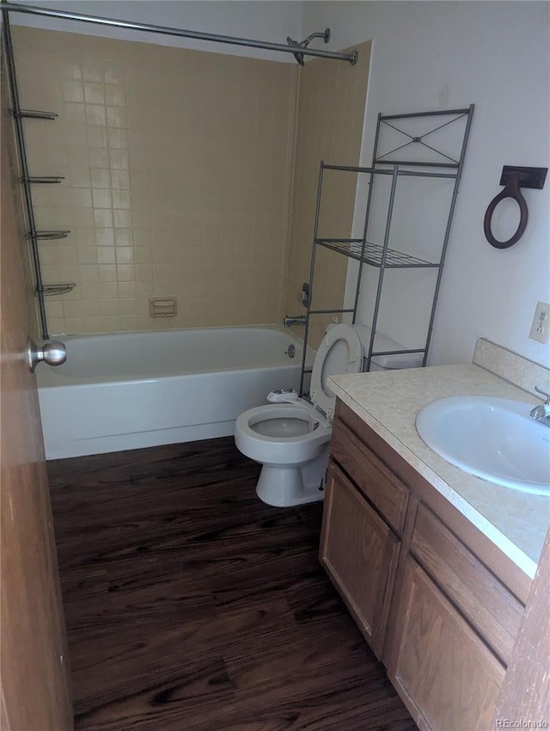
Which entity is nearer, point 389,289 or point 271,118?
point 389,289

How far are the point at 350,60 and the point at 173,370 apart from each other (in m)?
1.98

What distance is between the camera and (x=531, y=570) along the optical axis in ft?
3.14

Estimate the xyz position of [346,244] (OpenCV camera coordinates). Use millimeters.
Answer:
(361, -607, 2592)

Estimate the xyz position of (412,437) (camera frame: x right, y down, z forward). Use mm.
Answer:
(358, 187, 1345)

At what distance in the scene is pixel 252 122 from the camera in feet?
10.2

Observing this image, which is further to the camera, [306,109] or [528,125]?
[306,109]

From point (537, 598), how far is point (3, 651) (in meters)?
0.55

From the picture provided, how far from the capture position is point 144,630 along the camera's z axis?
1.72 meters

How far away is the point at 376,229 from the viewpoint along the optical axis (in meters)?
2.37

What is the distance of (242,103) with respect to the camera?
304 cm

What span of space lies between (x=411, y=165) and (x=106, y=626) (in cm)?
201

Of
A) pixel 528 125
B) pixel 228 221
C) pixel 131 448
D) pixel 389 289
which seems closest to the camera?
pixel 528 125

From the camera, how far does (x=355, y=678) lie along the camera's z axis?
1597 millimetres

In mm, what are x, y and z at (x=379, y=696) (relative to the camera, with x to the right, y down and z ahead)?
(313, 991, 1546)

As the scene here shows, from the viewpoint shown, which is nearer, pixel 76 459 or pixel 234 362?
pixel 76 459

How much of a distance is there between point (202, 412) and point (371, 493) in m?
1.47

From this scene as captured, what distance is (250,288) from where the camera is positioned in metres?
3.47

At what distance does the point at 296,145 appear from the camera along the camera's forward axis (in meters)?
3.19

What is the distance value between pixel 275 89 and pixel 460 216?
1785mm

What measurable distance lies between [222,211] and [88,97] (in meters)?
0.94

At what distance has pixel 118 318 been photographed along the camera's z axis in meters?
3.23

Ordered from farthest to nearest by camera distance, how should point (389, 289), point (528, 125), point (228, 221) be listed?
1. point (228, 221)
2. point (389, 289)
3. point (528, 125)
